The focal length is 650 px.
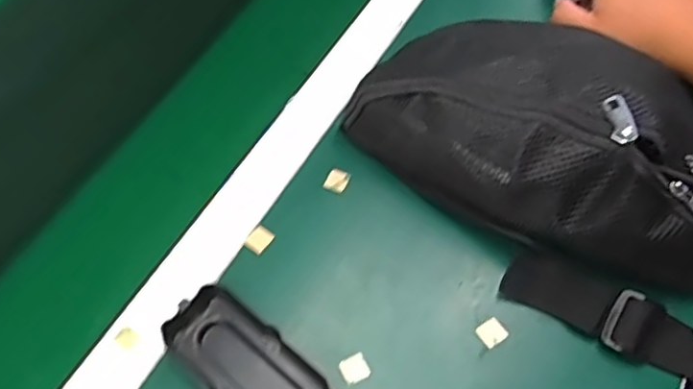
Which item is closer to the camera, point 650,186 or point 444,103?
point 650,186

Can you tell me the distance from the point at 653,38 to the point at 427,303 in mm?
277

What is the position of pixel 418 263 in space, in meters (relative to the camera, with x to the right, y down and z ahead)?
(0.051, 0.049, 0.456)

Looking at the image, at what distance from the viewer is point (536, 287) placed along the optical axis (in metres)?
0.427

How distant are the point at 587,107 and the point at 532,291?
126 millimetres

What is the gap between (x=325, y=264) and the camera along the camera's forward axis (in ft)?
1.509

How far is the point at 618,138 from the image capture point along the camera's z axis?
39.2 centimetres

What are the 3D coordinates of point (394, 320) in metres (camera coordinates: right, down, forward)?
(0.033, 0.084, 0.434)

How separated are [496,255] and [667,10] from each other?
251 mm

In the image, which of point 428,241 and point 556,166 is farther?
point 428,241

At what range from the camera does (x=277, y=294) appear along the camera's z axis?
441 millimetres

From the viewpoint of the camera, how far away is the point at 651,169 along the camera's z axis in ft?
1.266

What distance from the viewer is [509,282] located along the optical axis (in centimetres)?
43.3

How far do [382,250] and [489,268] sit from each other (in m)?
0.077

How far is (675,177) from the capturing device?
0.393m

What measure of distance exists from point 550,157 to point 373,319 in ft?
0.516

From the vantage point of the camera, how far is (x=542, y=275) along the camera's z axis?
0.425m

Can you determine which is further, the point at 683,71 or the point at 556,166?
the point at 683,71

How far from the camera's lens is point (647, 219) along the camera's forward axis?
40.0 cm

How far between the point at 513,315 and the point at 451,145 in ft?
0.398

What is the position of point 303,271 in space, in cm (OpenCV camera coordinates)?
(-3.0, 5.4, 45.6)
